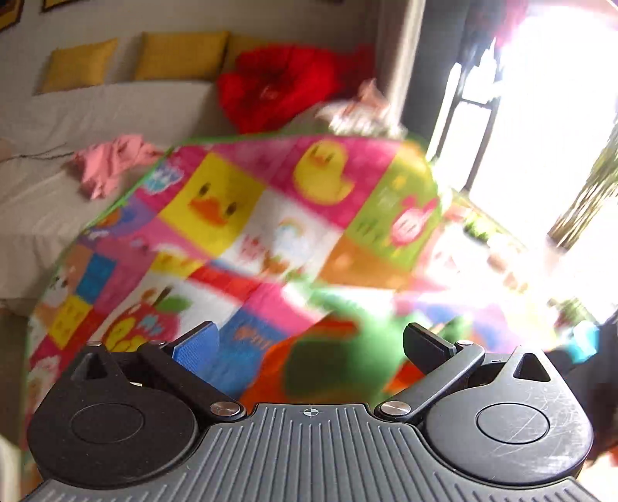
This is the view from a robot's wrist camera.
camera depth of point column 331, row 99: 85.5 cm
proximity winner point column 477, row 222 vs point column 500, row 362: Point column 500, row 362
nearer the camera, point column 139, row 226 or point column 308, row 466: Point column 308, row 466
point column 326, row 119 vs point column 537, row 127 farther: Point column 537, row 127
